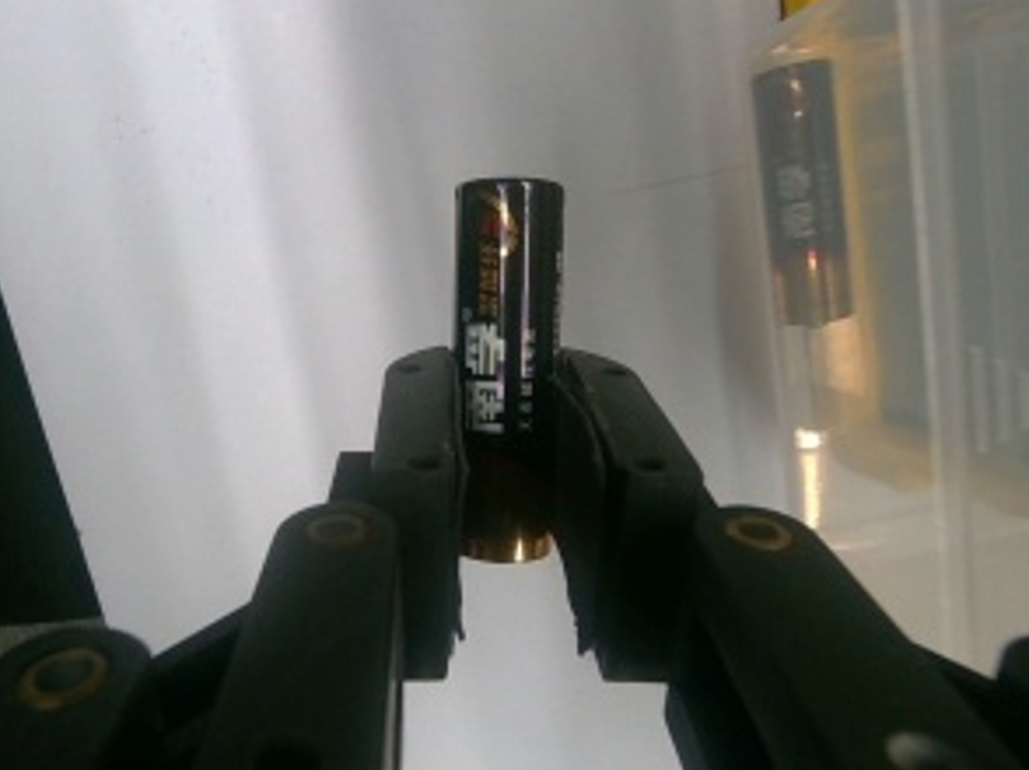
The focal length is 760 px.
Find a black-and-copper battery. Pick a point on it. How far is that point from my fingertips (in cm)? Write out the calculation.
Where the fingertips would meet: pixel (503, 439), depth ≈ 11.2 cm
Black-and-copper battery: pixel (502, 470), depth ≈ 10.6 cm
Ahead = object depth - fingertip depth = 10.6 - 11.2 = -0.6 cm
Right of the fingertips ≈ -0.1 cm
Down from the fingertips ≈ 0.4 cm
Straight-line distance = sqrt(ahead^2 + right^2 + down^2) = sqrt((-0.6)^2 + (-0.1)^2 + 0.4^2) = 0.7 cm
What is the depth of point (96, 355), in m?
0.260
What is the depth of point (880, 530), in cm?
30.4
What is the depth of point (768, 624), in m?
0.060
